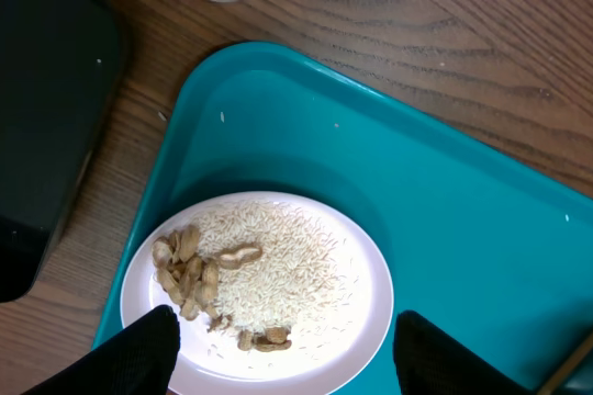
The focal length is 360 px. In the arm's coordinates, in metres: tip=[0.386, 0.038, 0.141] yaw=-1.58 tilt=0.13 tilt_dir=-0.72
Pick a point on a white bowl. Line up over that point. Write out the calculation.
White bowl: at (216, 369)
Spot straight below the gripper: (267, 173)
Error right in the picture ≈ -0.042 m
Error up in the picture ≈ -0.159 m
Picture right, in the arm's axes = (cos(yaw), sin(yaw)) = (cos(-1.58), sin(-1.58)) = (-0.009, -1.000)
Picture up, in the arm's axes = (-sin(yaw), cos(yaw)) = (1.000, -0.009)
Move = error right × picture right + error up × picture up = -0.042 × (-0.009, -1.000) + (-0.159) × (1.000, -0.009) = (-0.159, 0.043) m
New position = tip + move = (0.386, 0.038) + (-0.159, 0.043) = (0.227, 0.081) m
Length of the move = √((-0.159)² + 0.043²) = 0.165 m
Already lined up (within 0.02 m)? 0.165 ≥ 0.02, so no
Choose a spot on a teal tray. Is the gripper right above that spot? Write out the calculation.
Teal tray: at (510, 252)
Spot straight below the gripper: (267, 173)
Error right in the picture ≈ 0.181 m
Error up in the picture ≈ -0.064 m
Picture right, in the arm's axes = (cos(yaw), sin(yaw)) = (cos(-1.58), sin(-1.58)) = (-0.009, -1.000)
Picture up, in the arm's axes = (-sin(yaw), cos(yaw)) = (1.000, -0.009)
Move = error right × picture right + error up × picture up = 0.181 × (-0.009, -1.000) + (-0.064) × (1.000, -0.009) = (-0.066, -0.180) m
New position = tip + move = (0.386, 0.038) + (-0.066, -0.180) = (0.320, -0.142) m
Length of the move = √((-0.066)² + (-0.180)²) = 0.192 m
Lined up (within 0.02 m)? 0.192 ≥ 0.02, so no
